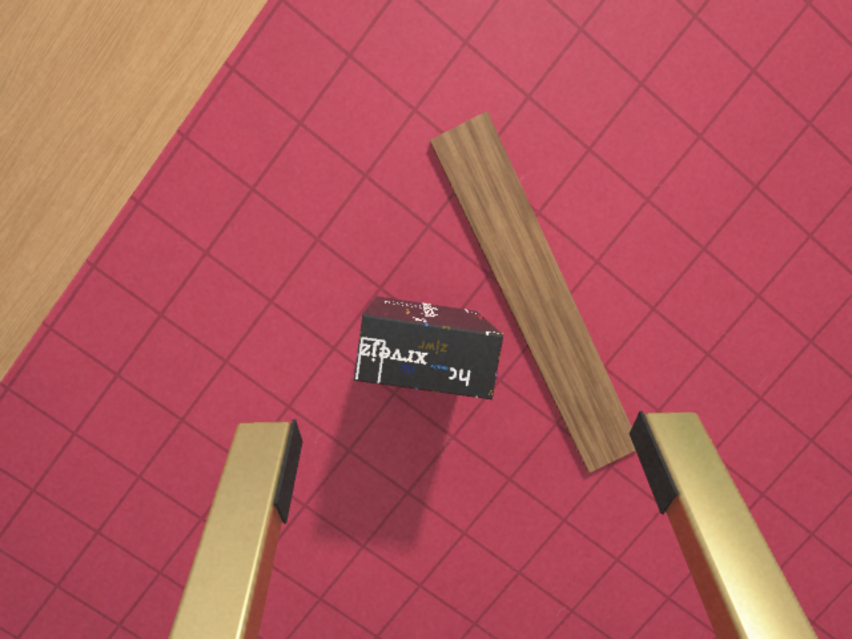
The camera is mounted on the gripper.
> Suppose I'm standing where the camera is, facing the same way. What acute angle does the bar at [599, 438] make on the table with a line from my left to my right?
about 63 deg
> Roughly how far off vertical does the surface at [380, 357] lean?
about 90 deg
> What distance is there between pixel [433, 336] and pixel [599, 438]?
about 0.14m
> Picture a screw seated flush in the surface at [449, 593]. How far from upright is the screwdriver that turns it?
about 0 deg
